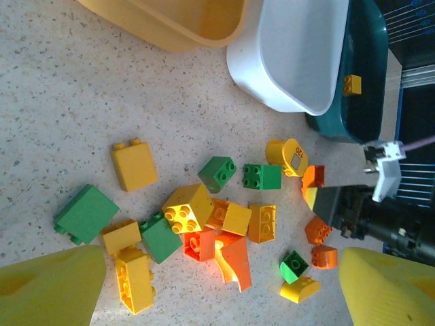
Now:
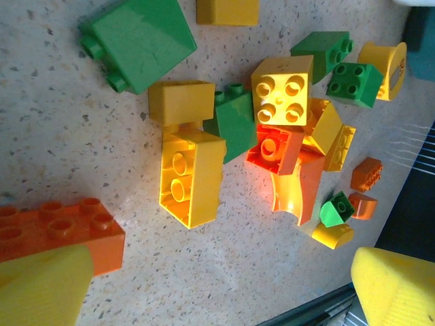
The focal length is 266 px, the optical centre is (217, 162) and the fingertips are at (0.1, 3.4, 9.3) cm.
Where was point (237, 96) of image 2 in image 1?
[157, 220]
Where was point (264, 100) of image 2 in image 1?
[173, 220]
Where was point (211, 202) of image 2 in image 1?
[145, 294]
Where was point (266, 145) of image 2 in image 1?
[193, 241]
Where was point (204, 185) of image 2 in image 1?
[137, 285]
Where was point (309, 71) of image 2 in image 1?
[194, 198]
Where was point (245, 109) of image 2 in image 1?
[164, 227]
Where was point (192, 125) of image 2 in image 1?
[129, 247]
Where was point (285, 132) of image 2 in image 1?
[198, 232]
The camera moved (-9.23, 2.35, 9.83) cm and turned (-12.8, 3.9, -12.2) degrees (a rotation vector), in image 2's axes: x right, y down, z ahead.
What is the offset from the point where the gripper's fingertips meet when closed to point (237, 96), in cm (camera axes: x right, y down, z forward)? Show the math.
Same point in image 1: (157, 220)
Lens distortion: small
With the camera's turn undone = (157, 220) rotated by (12.8, -3.9, 12.2) degrees = (134, 145)
Shift in x = 134 - 237 = -103 px
Pixels from centre = 134 - 217 = -83 px
Depth = (focal length * move right - pixels from centre * move ahead) / shift = (266 * (-9.23) - (-83) * 9.83) / (-103) = (-2455.18 - (-815.89)) / (-103) = -1639.29 / (-103) = 15.9 cm
Right of the camera = (x - centre x) * depth / focal length = (237 - 217) * 15.9 / 266 = 1.2 cm
Down from the camera = (y - centre y) * depth / focal length = (96 - 162) * 15.9 / 266 = -3.9 cm
Offset = (right, down, depth) - fingertips = (1.2, -3.9, 15.9) - (0.1, 3.4, 9.3) = (1.1, -7.3, 6.6) cm
Would the fingertips close on that exact spot? no
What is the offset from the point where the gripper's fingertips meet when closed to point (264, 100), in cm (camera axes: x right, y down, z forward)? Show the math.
Same point in image 1: (173, 220)
Lens distortion: small
With the camera's turn undone = (173, 220) rotated by (12.8, -3.9, 12.2) degrees = (150, 148)
Shift in x = 150 - 264 = -114 px
Pixels from centre = 150 - 217 = -67 px
Depth = (focal length * move right - pixels from centre * move ahead) / shift = (266 * (-9.23) - (-67) * 9.83) / (-114) = (-2455.18 - (-658.61)) / (-114) = -1796.57 / (-114) = 15.8 cm
Right of the camera = (x - centre x) * depth / focal length = (264 - 217) * 15.8 / 266 = 2.8 cm
Down from the camera = (y - centre y) * depth / focal length = (100 - 162) * 15.8 / 266 = -3.7 cm
Offset = (right, down, depth) - fingertips = (2.8, -3.7, 15.8) - (0.1, 3.4, 9.3) = (2.7, -7.1, 6.5) cm
Would the fingertips close on that exact spot? no
